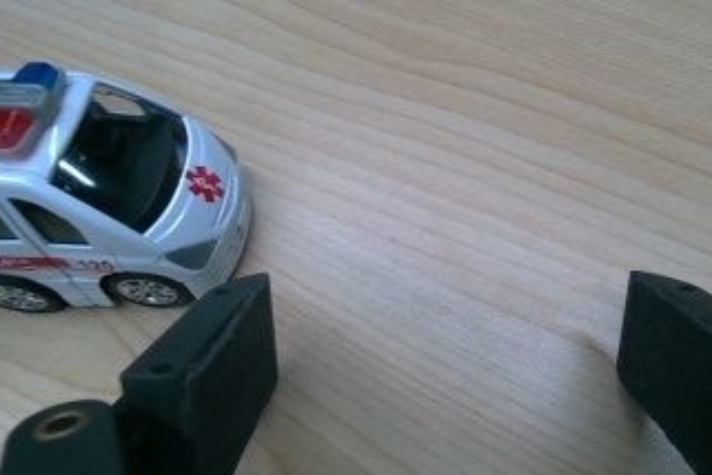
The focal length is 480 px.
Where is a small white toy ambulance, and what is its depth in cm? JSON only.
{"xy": [92, 200], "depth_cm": 9.5}
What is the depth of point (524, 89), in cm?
14.9
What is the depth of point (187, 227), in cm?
10.3
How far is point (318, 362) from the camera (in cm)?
10.5
